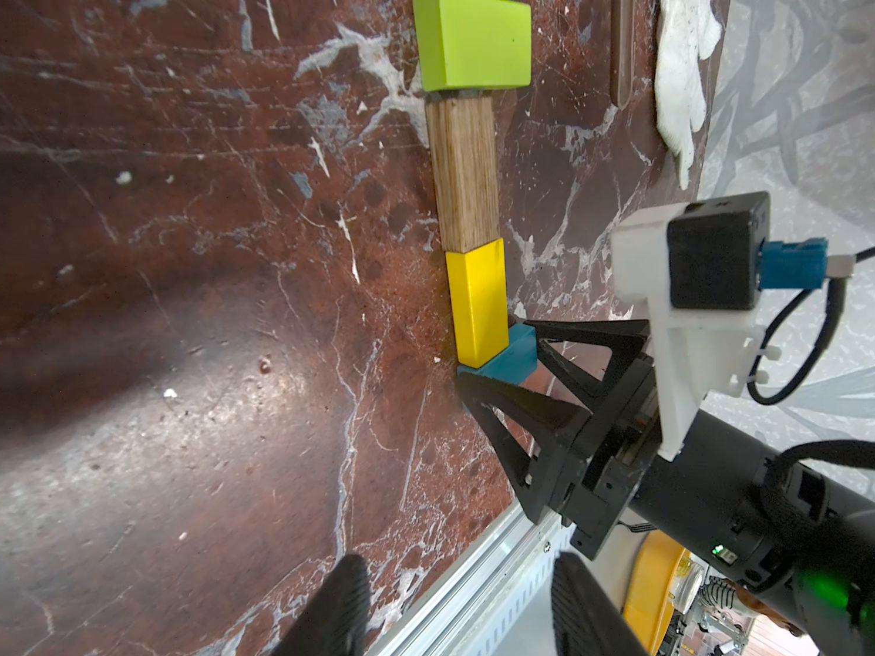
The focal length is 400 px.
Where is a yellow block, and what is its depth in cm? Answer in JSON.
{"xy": [477, 270], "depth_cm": 19.7}
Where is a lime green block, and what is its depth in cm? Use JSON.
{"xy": [473, 35], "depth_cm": 16.1}
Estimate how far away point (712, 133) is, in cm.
55.1
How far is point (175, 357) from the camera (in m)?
0.123
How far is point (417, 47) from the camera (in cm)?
16.1
